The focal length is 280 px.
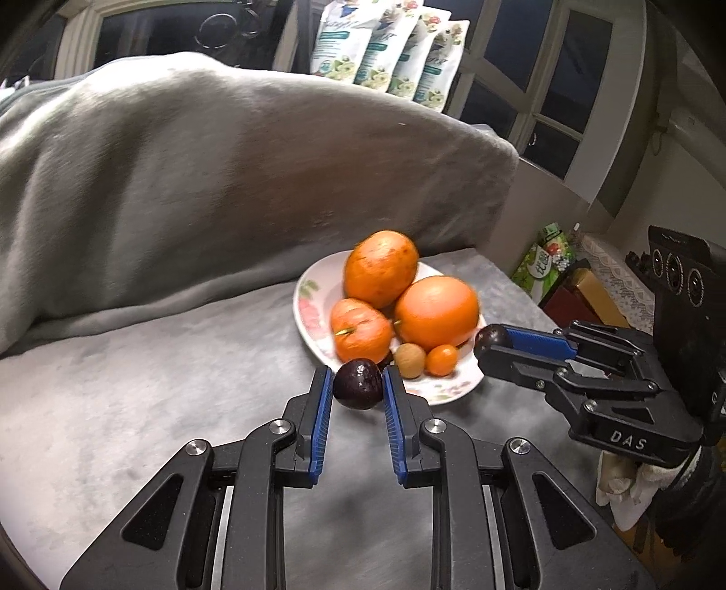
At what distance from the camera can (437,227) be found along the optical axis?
35.7cm

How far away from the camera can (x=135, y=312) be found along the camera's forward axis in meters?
0.188

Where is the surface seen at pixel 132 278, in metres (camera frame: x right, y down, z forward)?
(-0.188, -0.019, 0.176)

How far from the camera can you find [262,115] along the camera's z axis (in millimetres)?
151

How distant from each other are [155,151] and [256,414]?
193mm

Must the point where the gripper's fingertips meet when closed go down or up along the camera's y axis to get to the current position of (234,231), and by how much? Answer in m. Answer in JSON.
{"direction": "up", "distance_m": 0.092}

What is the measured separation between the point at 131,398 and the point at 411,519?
206 mm

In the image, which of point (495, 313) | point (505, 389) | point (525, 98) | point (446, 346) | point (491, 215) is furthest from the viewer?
point (525, 98)

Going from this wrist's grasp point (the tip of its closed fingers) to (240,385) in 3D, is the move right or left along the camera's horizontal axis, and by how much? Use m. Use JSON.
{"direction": "left", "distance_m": 0.082}

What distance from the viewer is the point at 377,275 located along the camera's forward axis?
21.5 centimetres

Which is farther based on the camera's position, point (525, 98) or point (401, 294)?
point (525, 98)

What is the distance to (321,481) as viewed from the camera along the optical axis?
5.75 inches

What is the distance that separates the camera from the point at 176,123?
12.5 centimetres

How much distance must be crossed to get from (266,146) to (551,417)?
0.343 metres

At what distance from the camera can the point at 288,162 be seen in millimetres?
191

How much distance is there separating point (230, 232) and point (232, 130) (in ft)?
0.280

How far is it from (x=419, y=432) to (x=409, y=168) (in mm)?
261

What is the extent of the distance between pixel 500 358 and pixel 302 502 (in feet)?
0.463

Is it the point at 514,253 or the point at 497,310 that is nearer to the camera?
the point at 497,310

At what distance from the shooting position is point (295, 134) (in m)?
0.177

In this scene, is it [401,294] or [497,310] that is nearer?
[401,294]

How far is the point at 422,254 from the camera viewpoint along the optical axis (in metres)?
0.379

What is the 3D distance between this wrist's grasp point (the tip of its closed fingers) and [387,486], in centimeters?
8.9

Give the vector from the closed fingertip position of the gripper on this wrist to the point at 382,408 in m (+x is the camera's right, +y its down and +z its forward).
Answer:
(0.019, 0.044, 0.064)

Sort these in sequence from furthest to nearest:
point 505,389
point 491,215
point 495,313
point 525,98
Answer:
point 525,98 → point 491,215 → point 495,313 → point 505,389

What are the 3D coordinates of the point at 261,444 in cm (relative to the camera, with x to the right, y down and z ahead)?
(-2.7, 4.1, 6.9)

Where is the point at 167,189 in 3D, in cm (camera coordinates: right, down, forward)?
(-13.2, -7.8, 14.9)
